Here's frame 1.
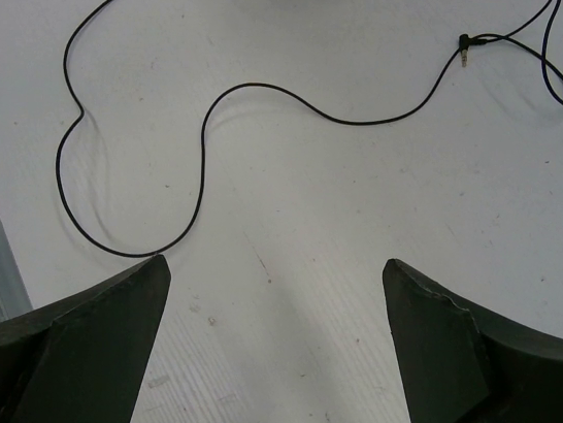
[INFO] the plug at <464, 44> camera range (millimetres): 340
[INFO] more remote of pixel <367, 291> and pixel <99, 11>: pixel <99, 11>
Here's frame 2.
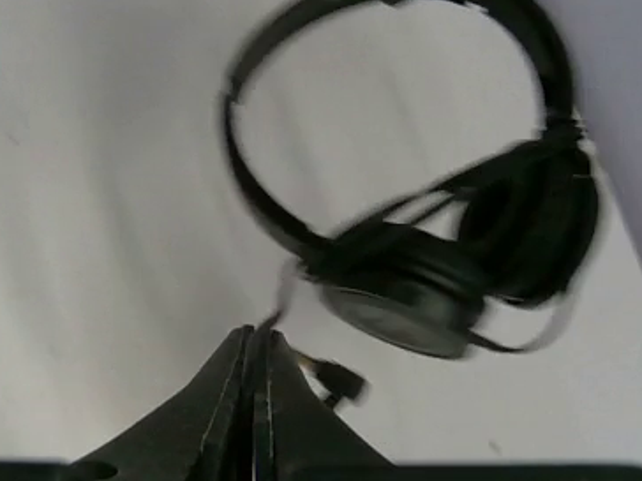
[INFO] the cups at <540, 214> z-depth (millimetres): 261
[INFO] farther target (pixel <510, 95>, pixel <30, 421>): pixel <510, 95>
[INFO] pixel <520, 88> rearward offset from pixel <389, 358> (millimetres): 138
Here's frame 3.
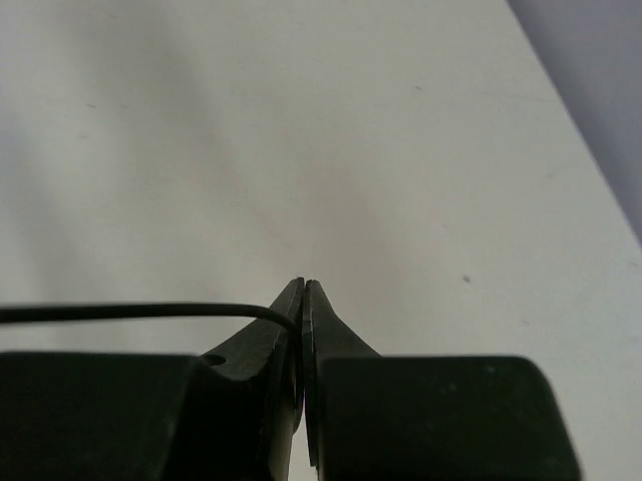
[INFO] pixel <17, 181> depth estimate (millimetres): 331
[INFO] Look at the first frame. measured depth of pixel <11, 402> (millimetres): 67
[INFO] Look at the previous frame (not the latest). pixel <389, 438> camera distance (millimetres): 470
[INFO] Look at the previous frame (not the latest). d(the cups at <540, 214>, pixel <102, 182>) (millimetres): 265
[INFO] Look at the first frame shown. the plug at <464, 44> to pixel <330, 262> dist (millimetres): 221
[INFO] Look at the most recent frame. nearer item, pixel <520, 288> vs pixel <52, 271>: pixel <52, 271>
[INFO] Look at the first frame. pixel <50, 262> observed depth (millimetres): 292
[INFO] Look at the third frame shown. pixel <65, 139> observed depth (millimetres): 345
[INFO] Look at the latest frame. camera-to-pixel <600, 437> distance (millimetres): 360
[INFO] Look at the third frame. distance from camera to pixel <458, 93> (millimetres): 419
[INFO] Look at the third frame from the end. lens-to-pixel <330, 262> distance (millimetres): 286
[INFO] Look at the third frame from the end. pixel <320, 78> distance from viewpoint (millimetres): 337
